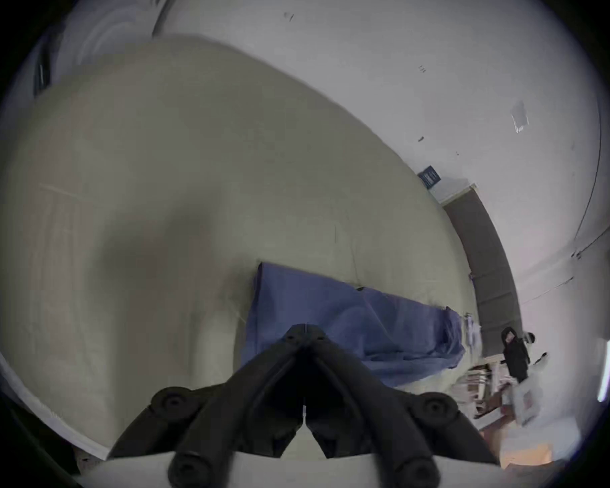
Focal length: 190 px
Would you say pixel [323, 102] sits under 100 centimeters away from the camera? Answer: Yes
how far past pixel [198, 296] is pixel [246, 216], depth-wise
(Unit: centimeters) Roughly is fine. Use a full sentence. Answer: Along the optical axis, pixel [246, 216] is offset behind pixel [198, 296] by 6 centimeters.
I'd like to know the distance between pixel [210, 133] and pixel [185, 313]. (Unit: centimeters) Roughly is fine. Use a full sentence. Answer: The distance of pixel [210, 133] from pixel [185, 313] is about 25 centimeters.
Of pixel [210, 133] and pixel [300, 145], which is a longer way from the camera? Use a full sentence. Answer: Looking at pixel [210, 133] and pixel [300, 145], the one further back is pixel [300, 145].
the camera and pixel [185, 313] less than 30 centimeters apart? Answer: Yes
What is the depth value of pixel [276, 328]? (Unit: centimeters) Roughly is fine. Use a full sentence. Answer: Looking through the camera, pixel [276, 328] is about 16 centimeters away.
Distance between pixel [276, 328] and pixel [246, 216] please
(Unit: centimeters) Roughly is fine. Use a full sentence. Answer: The 3D distance between pixel [276, 328] and pixel [246, 216] comes to 13 centimeters.
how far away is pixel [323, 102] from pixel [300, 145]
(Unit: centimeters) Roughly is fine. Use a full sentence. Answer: The distance of pixel [300, 145] from pixel [323, 102] is about 48 centimeters.
